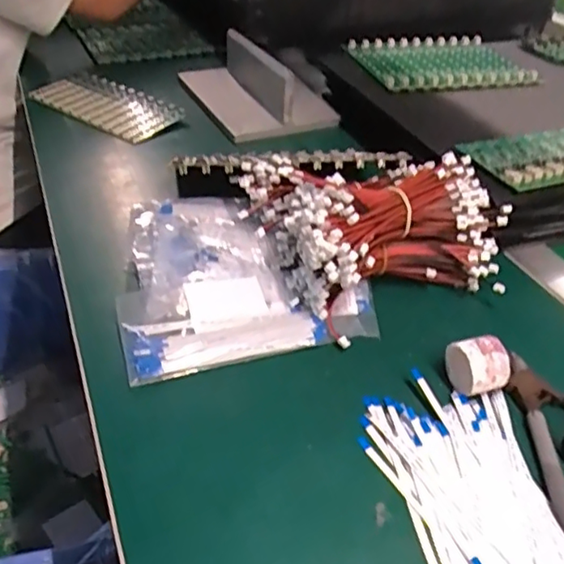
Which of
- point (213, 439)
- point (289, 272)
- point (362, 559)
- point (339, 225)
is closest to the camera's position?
point (362, 559)

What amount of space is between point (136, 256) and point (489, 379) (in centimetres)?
26.2

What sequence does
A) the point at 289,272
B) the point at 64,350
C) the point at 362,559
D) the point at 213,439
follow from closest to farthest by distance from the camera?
the point at 362,559, the point at 213,439, the point at 289,272, the point at 64,350

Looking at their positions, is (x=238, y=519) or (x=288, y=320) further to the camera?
(x=288, y=320)

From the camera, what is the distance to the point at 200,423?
1.175 ft

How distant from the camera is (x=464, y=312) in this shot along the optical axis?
1.455 feet

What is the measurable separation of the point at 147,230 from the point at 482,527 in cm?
31.1

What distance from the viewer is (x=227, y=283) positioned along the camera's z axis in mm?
433

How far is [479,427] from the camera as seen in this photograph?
35.3 cm

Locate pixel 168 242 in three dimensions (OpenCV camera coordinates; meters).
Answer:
(-0.085, -0.029, 0.445)

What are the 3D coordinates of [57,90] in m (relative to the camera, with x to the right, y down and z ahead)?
(-0.263, -0.224, 0.698)

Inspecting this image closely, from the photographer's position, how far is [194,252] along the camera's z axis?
0.444 m

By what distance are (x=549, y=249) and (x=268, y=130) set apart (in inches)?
12.18

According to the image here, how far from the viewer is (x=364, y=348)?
0.404 meters

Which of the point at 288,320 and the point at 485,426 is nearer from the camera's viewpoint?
the point at 485,426

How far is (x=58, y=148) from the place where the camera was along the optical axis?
24.41 inches

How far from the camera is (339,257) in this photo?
1.269 feet

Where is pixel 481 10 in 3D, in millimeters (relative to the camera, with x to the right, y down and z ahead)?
(297, -403, 889)

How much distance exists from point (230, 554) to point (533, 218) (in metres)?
0.349

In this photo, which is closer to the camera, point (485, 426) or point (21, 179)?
point (485, 426)

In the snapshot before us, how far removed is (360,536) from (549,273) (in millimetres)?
325

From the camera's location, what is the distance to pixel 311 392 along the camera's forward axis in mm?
373

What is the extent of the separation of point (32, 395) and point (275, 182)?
476 millimetres
